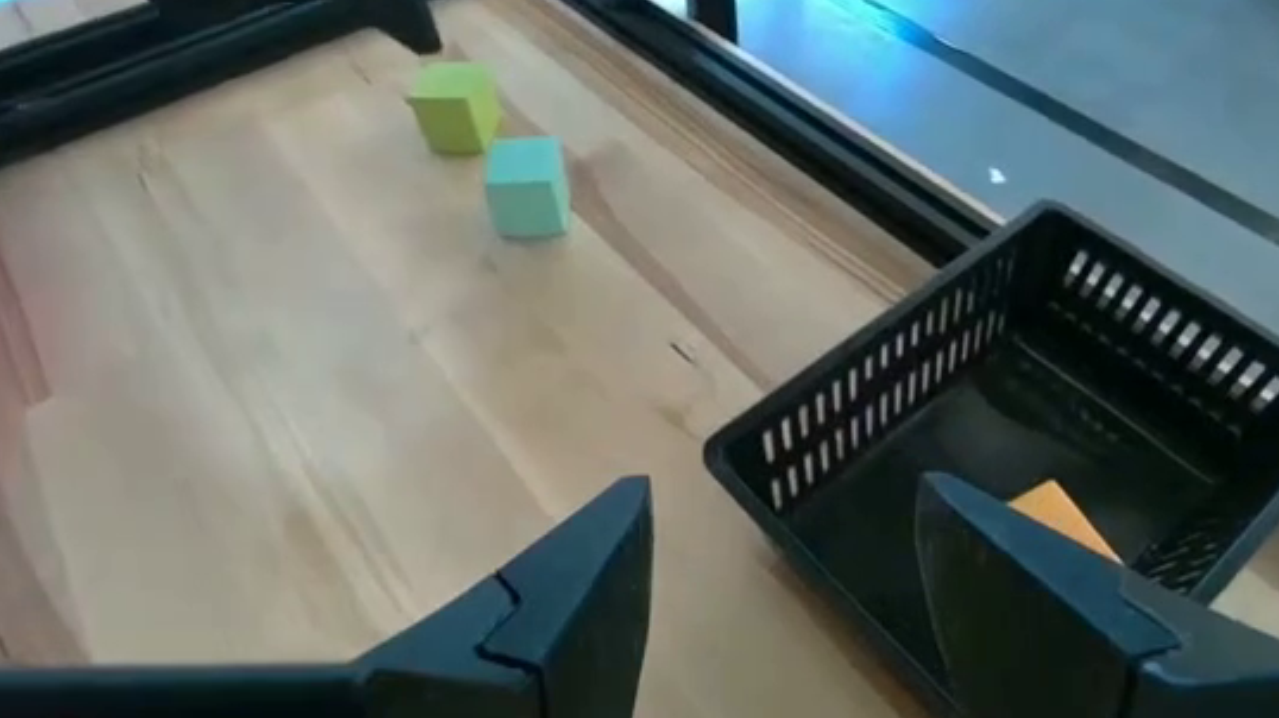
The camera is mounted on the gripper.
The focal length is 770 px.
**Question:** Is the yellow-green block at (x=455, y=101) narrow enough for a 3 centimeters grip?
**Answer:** No.

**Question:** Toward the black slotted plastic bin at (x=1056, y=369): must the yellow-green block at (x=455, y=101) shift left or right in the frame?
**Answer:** Right.

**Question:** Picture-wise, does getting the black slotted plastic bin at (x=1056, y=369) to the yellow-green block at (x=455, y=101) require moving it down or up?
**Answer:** Up.

